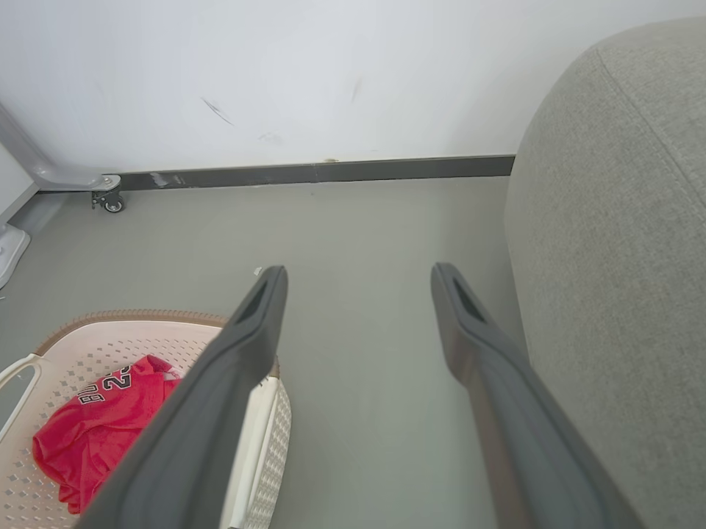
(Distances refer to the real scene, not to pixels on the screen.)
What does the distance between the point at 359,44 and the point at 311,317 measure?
15.77 inches

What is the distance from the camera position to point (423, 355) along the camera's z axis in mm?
478

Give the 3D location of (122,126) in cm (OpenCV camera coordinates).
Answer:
(-43.7, -26.2, 66.4)

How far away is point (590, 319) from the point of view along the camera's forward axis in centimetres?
22.7

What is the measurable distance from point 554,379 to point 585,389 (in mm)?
47

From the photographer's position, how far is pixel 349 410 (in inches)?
17.56

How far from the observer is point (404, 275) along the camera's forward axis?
1.838 ft

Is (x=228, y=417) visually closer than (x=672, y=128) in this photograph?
Yes

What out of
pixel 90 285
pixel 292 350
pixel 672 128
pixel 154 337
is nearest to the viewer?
pixel 672 128

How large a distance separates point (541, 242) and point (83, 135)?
0.822 m

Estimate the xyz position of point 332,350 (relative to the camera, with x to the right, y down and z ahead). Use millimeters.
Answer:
(-27, 118, 497)

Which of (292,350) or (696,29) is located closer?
(696,29)

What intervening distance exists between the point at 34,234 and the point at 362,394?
788 mm

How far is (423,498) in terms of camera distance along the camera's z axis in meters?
0.381

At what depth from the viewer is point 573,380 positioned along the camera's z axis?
0.241 meters

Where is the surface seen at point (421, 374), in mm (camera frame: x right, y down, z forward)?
(87, 139, 463)

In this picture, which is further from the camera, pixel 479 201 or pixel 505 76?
pixel 479 201

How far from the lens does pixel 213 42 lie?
1.735 ft

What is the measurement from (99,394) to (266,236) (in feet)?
1.125

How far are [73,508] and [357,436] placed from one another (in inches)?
12.34

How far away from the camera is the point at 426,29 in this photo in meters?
0.492

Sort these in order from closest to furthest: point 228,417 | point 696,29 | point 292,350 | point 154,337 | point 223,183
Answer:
point 228,417
point 696,29
point 154,337
point 292,350
point 223,183

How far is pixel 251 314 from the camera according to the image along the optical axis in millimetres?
88
